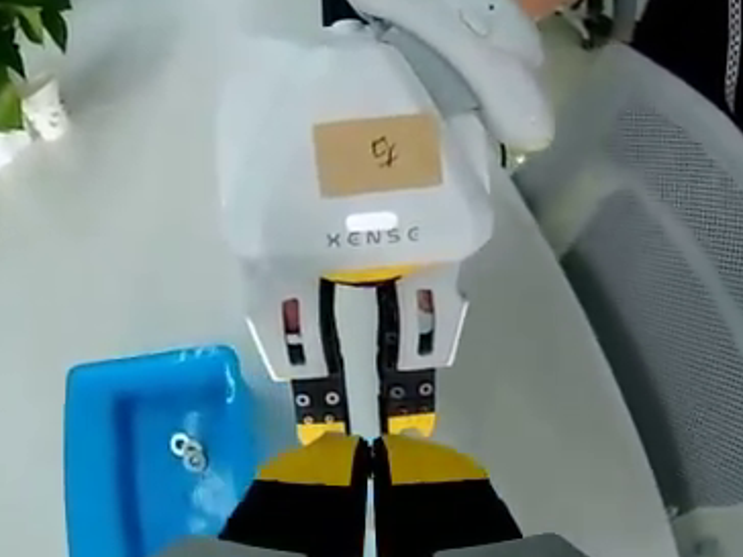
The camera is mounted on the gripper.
Please estimate the real-world length of the tan sticker, taking its longest visible dimension. Use inches. -> 1.0
Report the depth value at the tan sticker. Use inches. -> 3.4
What does the tan sticker measure across, in inches? -> 0.6
